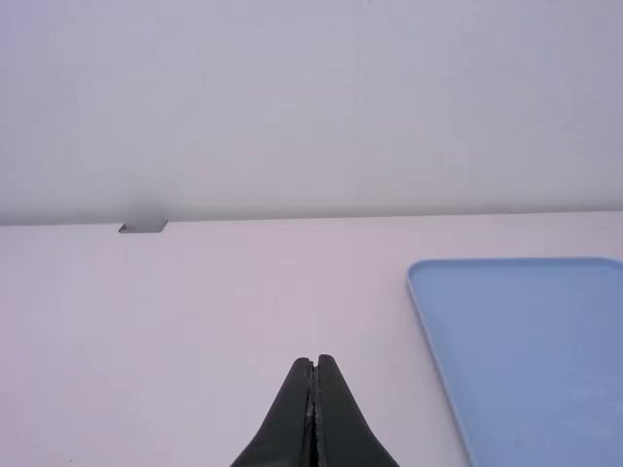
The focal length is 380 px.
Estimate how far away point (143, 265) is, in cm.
48.1
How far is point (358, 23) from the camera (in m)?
0.472
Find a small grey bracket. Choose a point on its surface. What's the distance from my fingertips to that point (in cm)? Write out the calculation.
Where the fingertips would meet: pixel (315, 377), depth ≈ 9.5 cm
Small grey bracket: pixel (146, 226), depth ≈ 57.0 cm
Forward = object depth − fingertip depth = 57.0 − 9.5 = 47.5 cm
Right of the fingertips ≈ -24.9 cm
Down from the fingertips ≈ -5.3 cm
Straight-line distance = √(forward² + right² + down²) = √(47.5² + (-24.9)² + (-5.3)²) = 53.9 cm
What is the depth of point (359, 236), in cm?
53.6
